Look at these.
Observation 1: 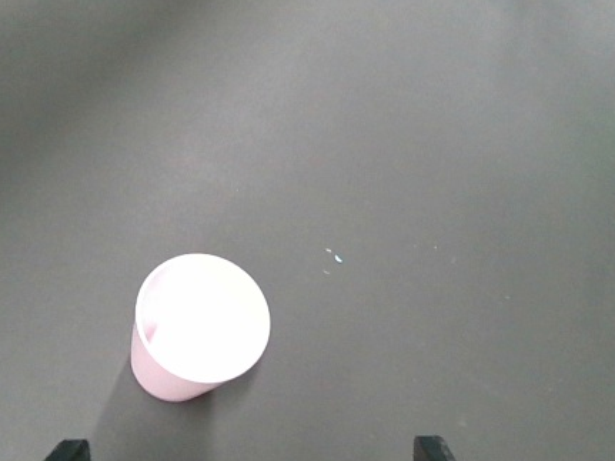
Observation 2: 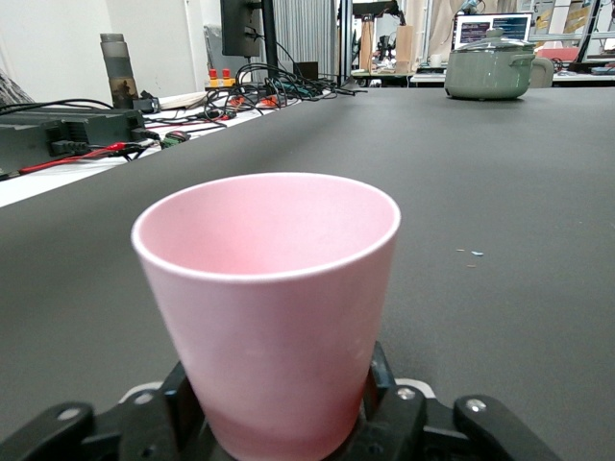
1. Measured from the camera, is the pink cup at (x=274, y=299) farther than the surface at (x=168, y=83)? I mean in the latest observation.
no
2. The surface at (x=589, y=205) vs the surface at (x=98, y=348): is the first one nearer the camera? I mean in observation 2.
no
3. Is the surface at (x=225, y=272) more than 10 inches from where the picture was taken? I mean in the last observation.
no
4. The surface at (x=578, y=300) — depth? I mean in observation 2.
7.9 inches
